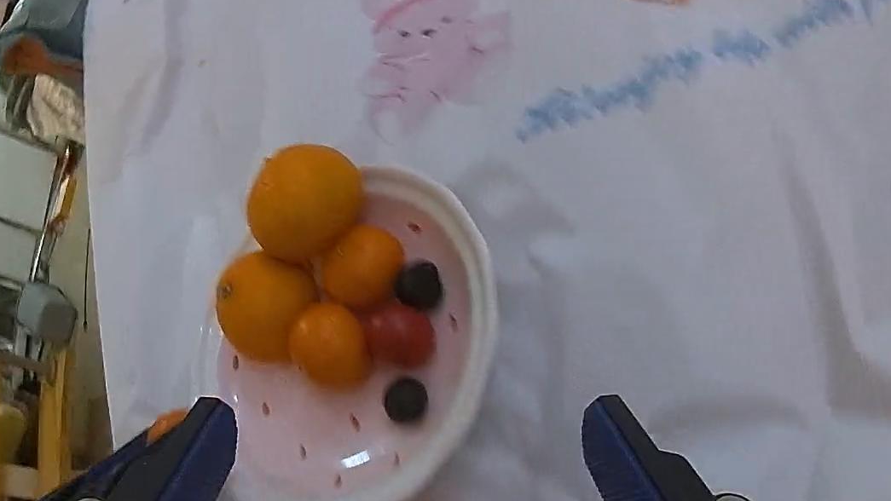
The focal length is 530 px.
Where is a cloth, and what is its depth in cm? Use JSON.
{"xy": [778, 152], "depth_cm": 17.3}
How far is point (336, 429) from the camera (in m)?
0.27
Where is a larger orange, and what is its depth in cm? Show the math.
Location: (303, 203)
Edge pixels: (259, 243), (345, 157)
Apparent size = √((345 - 259)² + (243 - 157)²) = 122 px
True size ≈ 6.3 cm
Depth = focal length × true size / apparent size = 530 × 6.3 / 122 = 27.4 cm
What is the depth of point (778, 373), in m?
0.15
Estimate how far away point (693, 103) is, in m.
0.20
